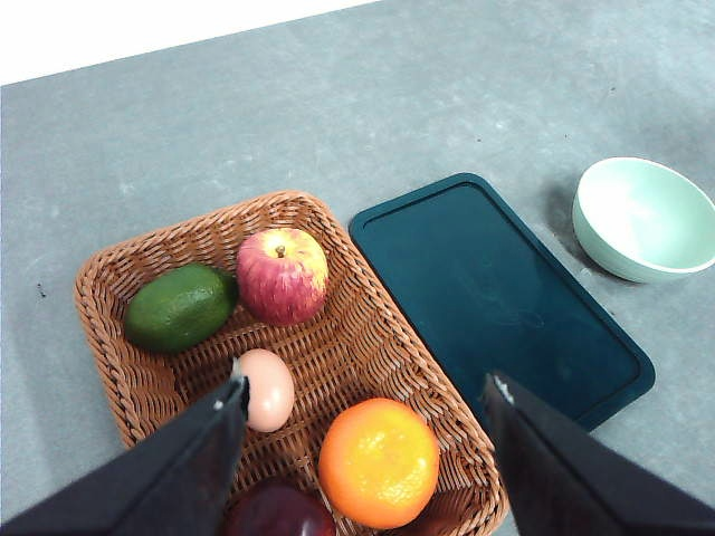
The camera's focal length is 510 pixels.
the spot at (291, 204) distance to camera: 17.0 in
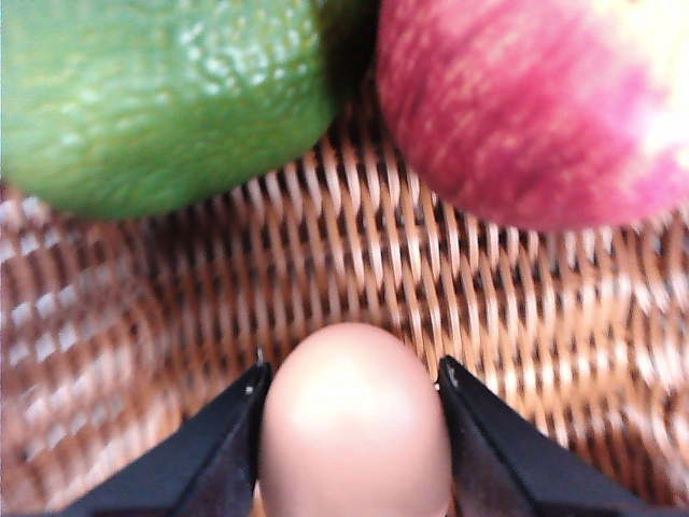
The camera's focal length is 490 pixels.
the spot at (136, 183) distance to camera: 3.6 in
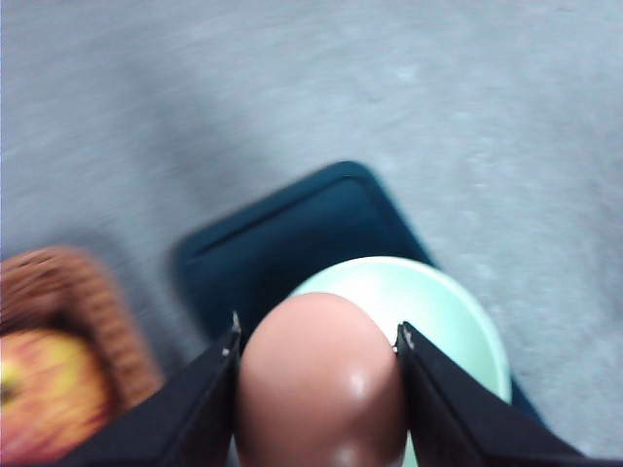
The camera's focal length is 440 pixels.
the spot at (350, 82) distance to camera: 14.9 in
